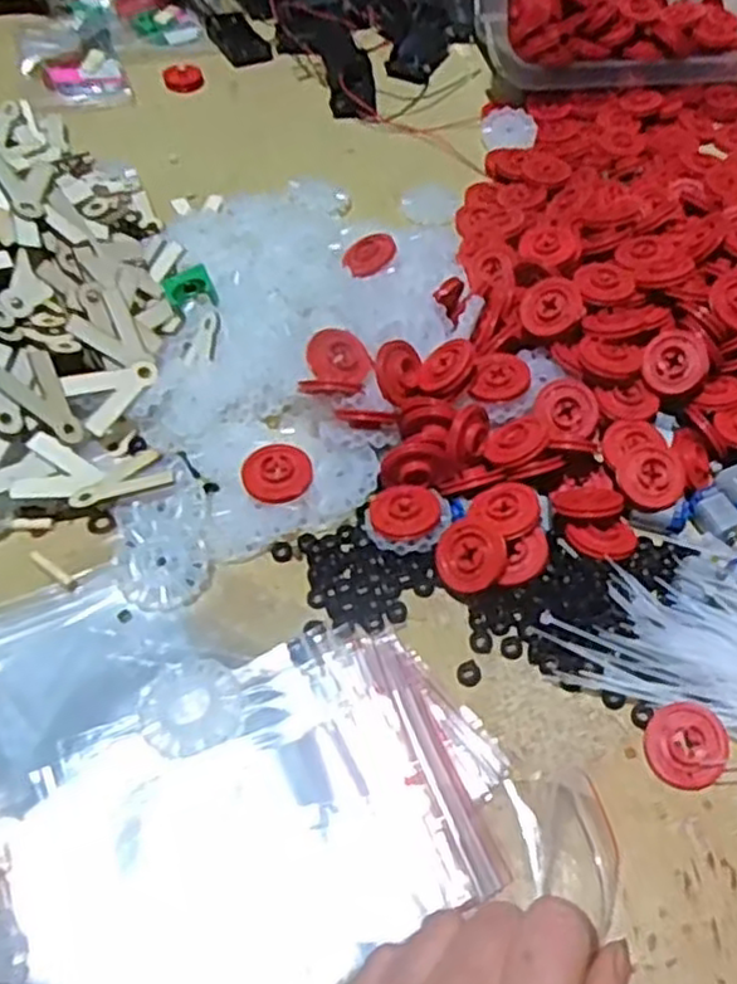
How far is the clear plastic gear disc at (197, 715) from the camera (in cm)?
33.0
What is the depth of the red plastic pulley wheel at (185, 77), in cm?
62.7
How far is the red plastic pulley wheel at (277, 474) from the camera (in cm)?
39.8
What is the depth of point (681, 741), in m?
0.333
